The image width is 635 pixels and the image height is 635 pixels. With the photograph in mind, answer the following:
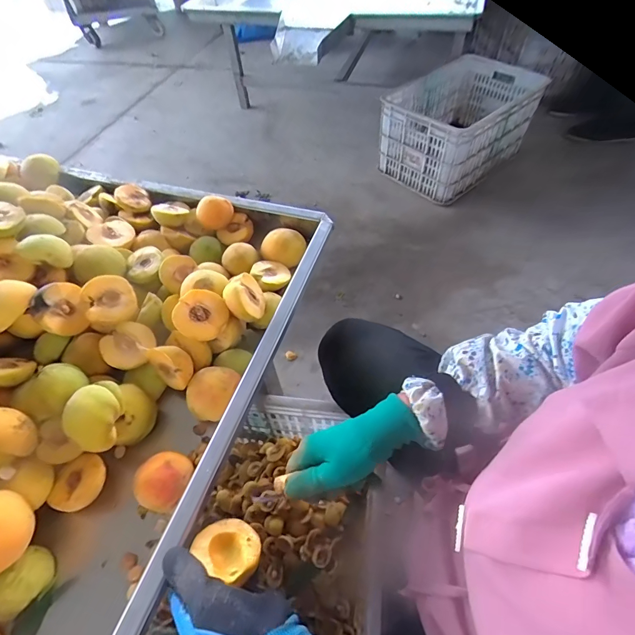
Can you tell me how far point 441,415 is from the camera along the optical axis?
358 millimetres

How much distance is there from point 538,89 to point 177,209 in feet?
4.20

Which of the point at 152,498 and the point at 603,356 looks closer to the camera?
the point at 603,356

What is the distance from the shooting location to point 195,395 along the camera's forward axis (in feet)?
1.46

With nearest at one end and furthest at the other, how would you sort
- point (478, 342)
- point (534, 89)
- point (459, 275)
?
point (478, 342) < point (459, 275) < point (534, 89)

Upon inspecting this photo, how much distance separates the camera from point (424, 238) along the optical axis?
1.25 m

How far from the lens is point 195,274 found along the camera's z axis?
1.682 ft

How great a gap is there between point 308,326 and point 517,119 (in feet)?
3.31

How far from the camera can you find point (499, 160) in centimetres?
135.9

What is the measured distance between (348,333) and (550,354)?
0.30m

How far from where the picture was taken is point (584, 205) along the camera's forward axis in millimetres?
1242

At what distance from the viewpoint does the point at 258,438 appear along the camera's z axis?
2.512 ft

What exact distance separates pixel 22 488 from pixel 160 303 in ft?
0.84

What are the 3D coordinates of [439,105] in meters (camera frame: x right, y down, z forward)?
(0.446, -0.776, 1.350)

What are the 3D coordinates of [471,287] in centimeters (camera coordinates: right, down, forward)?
(44.8, -8.6, 107.0)

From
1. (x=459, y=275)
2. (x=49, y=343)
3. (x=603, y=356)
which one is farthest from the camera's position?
(x=459, y=275)

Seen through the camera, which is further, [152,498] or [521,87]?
[521,87]

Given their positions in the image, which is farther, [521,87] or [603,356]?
[521,87]

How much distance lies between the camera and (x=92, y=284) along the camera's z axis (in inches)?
18.57

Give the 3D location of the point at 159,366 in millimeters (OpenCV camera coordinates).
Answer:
(-198, 62, 462)

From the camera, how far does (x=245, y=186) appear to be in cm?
146.6

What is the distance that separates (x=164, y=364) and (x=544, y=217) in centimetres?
127.5

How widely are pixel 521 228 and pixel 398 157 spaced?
48.1 cm
